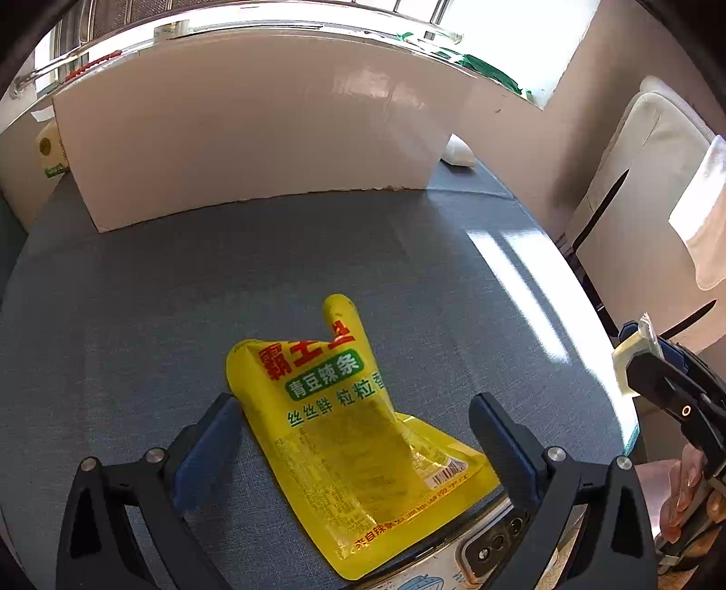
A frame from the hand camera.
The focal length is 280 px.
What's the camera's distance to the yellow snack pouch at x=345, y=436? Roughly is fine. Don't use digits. Ninety-seven millimetres
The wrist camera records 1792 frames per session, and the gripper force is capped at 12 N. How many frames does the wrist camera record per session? 1792 frames
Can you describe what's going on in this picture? A dark gripper with padded fingers reaches over a table with a dark blue-grey covering, where a bright yellow packet with Chinese lettering lies. A large pale box stands at the back near a bright window, and a phone peeks out at the bottom edge. On the right, a hand holds a dark device in front of a light-coloured chair.
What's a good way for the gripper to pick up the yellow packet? Close the padded fingers gently around its middle so the soft wrapper doesn't burst or slip.
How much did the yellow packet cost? Can't tell from the photo.
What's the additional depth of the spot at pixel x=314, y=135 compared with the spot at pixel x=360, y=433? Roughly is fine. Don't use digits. Fifty-seven millimetres
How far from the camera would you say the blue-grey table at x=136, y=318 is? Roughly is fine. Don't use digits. One hundred eighteen millimetres
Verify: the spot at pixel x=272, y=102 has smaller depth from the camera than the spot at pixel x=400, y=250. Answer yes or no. Yes
